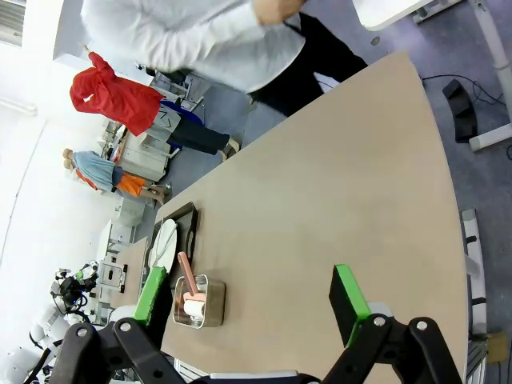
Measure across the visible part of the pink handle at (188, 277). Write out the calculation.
Physical span ≈ 10.5 cm
Edge pixels: (180, 252), (194, 293)
Apparent span = √((194 − 180)² + (293 − 252)²) = 43 px
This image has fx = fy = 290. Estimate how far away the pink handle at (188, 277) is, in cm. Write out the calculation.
Depth = focal length × physical span ÷ apparent span = 290 × 10.5 ÷ 43 = 70.8 cm
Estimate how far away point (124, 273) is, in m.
2.35
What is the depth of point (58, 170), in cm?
465.5
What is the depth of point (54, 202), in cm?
444.1
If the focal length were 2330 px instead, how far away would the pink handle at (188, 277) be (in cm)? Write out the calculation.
Depth = focal length × physical span ÷ apparent span = 2330 × 10.5 ÷ 43 = 569.0 cm
